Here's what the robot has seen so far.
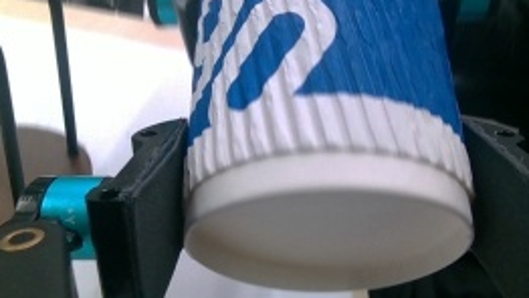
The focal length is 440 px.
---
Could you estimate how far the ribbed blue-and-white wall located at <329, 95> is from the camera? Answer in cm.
That's 7.8 centimeters.
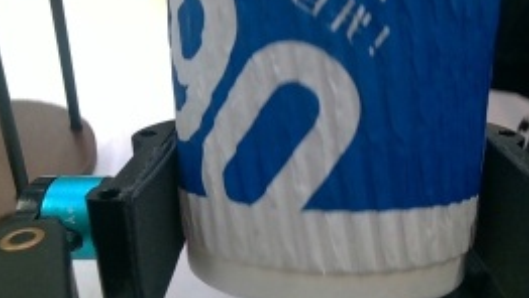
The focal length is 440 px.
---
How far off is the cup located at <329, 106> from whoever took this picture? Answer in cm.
Roughly 7.3 centimeters from the viewpoint.
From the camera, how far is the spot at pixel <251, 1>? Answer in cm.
That's 7.2 centimeters.
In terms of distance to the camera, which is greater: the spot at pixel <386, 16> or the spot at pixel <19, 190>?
The spot at pixel <19, 190> sits farther back.
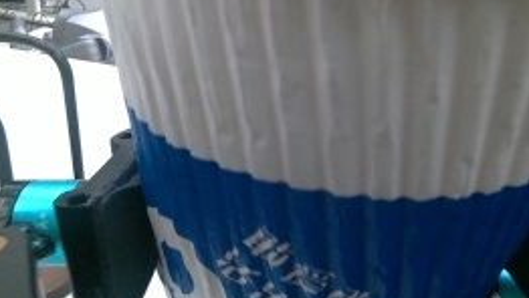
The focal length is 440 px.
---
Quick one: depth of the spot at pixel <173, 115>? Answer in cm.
Estimated at 6.1 centimeters.
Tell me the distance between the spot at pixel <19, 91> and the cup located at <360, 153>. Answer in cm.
My estimate is 51.2 centimeters.
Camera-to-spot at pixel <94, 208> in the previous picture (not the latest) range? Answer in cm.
Somewhere near 7.3 centimeters.
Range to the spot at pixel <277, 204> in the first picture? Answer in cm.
The camera is 7.6 centimeters from the spot at pixel <277, 204> in the first picture.
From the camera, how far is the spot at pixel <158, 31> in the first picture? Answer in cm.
Looks like 54.2 centimeters.
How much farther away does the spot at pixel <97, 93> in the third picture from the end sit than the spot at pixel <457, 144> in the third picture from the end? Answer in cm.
Roughly 31.2 centimeters.
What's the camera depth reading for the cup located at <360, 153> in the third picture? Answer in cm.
Estimated at 5.3 centimeters.
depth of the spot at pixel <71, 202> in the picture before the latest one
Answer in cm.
8.0 centimeters.
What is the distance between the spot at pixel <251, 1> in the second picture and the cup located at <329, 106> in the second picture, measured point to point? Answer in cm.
~2.2 centimeters
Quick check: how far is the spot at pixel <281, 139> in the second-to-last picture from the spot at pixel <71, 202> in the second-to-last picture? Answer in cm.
I get 4.0 centimeters.
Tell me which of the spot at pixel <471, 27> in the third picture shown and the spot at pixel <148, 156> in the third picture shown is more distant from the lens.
The more distant is the spot at pixel <148, 156> in the third picture shown.
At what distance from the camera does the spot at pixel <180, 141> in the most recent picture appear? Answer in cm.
Maybe 6.3 centimeters.
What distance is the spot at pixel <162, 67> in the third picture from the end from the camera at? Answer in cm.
45.8 centimeters, roughly.
